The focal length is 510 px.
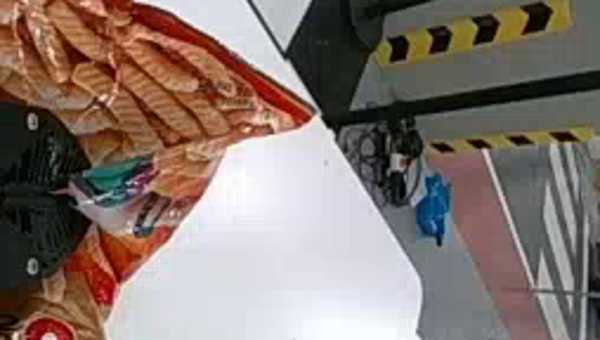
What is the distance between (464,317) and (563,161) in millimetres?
4457

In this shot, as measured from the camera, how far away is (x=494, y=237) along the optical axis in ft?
13.367

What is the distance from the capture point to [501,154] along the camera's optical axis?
4369mm

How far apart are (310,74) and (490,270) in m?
2.600

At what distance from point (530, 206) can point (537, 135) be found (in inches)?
116.41

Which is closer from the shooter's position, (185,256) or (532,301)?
(185,256)

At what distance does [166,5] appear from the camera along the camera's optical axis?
1.245 feet

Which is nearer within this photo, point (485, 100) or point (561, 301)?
point (485, 100)

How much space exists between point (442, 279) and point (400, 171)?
3.161 feet

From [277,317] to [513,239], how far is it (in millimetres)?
4565

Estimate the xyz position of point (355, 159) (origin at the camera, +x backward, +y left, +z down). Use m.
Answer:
(-2.229, -0.231, -0.044)

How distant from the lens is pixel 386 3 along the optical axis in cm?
227.7

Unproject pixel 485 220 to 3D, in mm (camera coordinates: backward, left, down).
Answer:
(-3893, -1357, 379)

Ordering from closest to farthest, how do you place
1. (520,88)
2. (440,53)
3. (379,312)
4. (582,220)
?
1. (379,312)
2. (520,88)
3. (440,53)
4. (582,220)

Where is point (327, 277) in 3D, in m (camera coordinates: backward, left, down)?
(-0.541, -0.028, 0.114)

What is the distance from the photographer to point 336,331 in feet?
1.808

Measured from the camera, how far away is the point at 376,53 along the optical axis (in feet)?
8.058

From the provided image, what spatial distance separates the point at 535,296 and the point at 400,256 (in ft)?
16.773

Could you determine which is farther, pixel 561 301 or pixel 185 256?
pixel 561 301

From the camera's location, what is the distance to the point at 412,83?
2.516 metres

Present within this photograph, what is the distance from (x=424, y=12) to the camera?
2.424m

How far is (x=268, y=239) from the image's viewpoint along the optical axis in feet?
1.520

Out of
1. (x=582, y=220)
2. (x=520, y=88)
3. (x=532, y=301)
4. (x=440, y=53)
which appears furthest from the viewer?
(x=582, y=220)
